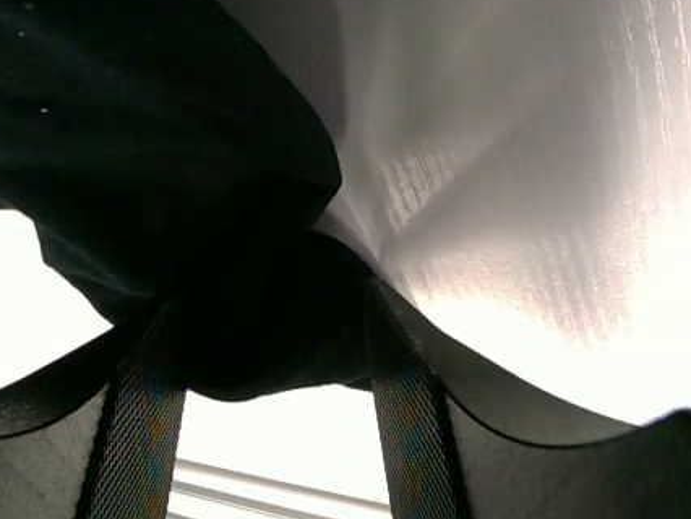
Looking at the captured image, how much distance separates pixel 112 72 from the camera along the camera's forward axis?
0.436 feet

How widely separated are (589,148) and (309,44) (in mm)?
58

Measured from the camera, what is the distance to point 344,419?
0.21 meters

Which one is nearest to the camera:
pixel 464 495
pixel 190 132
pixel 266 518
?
pixel 464 495

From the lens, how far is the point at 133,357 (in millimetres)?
92

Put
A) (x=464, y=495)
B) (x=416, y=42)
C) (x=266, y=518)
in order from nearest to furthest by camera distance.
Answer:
1. (x=464, y=495)
2. (x=416, y=42)
3. (x=266, y=518)

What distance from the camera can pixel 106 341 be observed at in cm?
9.9

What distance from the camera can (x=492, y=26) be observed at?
112 mm

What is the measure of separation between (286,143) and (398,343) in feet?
0.18

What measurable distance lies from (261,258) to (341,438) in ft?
0.29

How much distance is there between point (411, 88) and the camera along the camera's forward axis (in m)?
0.13

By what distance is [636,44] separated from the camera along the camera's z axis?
0.11 meters

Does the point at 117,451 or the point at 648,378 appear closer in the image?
the point at 117,451

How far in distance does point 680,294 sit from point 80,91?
0.444 ft

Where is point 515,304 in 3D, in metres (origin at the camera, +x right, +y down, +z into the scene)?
(0.038, 0.010, 0.151)

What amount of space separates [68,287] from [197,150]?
116 millimetres

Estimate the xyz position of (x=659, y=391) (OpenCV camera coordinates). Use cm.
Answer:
(6.9, 2.9, 14.9)

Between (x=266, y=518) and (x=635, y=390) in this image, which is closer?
(x=635, y=390)

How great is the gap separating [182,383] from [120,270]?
0.133ft

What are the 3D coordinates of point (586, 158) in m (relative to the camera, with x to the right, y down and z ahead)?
(0.045, -0.019, 0.122)

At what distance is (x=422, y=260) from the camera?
0.15 metres

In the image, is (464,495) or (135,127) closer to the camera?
(464,495)

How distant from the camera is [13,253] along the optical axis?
0.23 m
